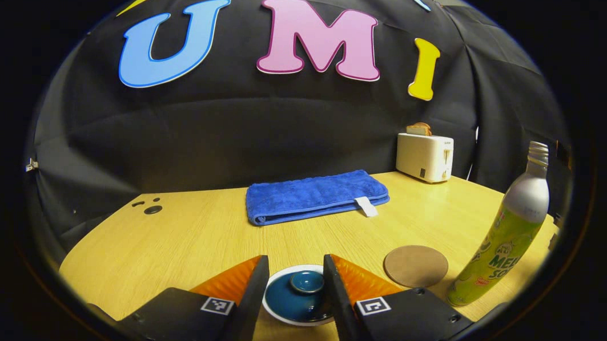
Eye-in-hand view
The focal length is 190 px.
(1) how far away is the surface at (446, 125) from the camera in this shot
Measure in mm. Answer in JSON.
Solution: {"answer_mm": 579}
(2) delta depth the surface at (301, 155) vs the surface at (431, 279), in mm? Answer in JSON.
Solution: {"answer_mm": 371}
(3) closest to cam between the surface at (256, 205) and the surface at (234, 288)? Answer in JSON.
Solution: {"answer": "surface at (234, 288)"}
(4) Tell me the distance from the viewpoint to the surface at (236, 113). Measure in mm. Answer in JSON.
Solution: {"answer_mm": 426}
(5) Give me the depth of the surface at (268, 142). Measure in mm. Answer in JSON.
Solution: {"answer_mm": 476}
